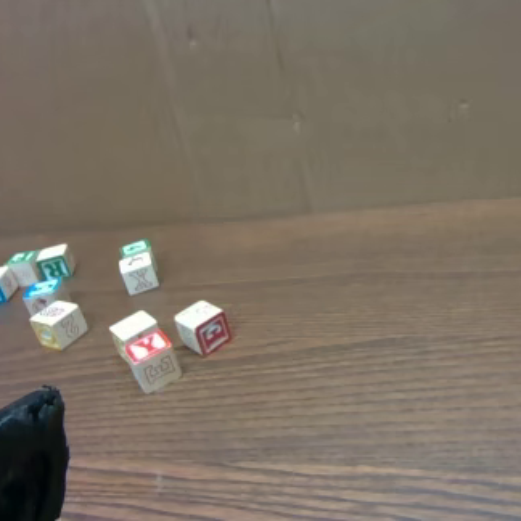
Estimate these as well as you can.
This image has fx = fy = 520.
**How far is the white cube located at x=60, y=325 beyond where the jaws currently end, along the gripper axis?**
About 307 millimetres along the axis.

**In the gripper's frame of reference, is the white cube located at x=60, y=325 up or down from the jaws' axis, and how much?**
You'd move 195 millimetres down.

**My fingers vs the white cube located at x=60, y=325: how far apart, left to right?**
248 millimetres left, roughly.

